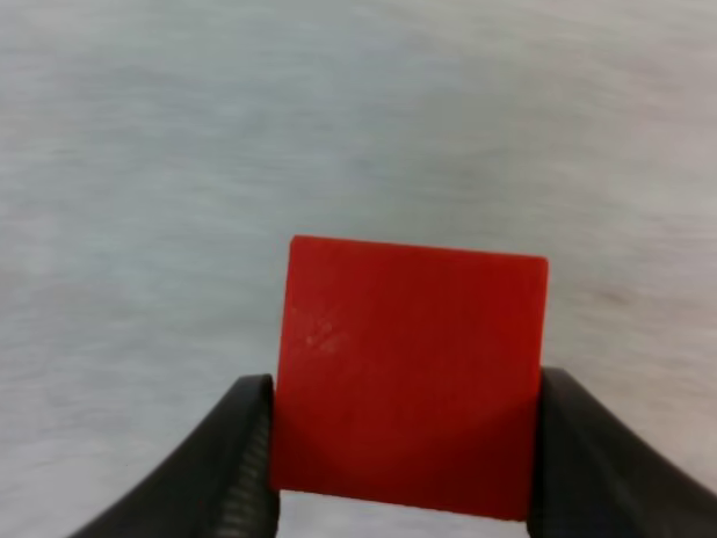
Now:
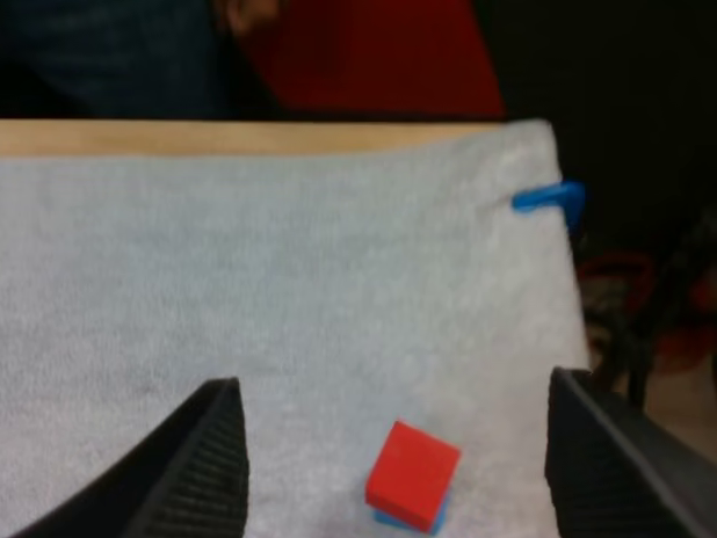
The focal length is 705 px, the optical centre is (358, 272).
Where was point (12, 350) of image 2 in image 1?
[434, 198]
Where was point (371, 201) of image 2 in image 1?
out of view
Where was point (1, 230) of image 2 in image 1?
[415, 4]
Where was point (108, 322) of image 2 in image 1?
[569, 185]
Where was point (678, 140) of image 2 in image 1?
out of view
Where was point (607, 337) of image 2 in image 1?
out of view
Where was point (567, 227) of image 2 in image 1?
out of view
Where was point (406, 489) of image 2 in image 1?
out of view
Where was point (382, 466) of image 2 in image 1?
out of view
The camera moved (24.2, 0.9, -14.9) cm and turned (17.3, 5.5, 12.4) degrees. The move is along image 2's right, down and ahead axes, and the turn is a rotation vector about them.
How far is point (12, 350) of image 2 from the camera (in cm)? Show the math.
Match in image 1: (434, 198)
Lens distortion: small
Corrected for the turn = (434, 198) rotated by (-17.3, -5.5, -12.4) degrees = (372, 404)
Shift in x = 372 - 12 = 360 px
Pixels from centre = 372 - 358 = 14 px
Depth = (focal length * move right - pixels from centre * move ahead) / shift = (705 * 24.2 - 14 * (-14.9)) / 360 = (17061 - (-208.6)) / 360 = 17269.6 / 360 = 48.0 cm
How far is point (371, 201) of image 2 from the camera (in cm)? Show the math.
Match in image 1: out of view, so can't triangulate
Depth: about 55.1 cm
